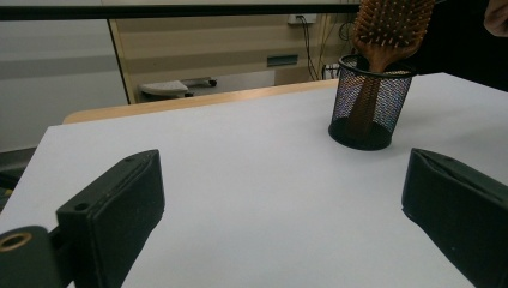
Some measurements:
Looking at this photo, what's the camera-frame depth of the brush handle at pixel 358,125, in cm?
Roughly 31.9 cm
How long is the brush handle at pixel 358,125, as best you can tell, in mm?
Roughly 76 mm
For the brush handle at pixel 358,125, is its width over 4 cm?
No
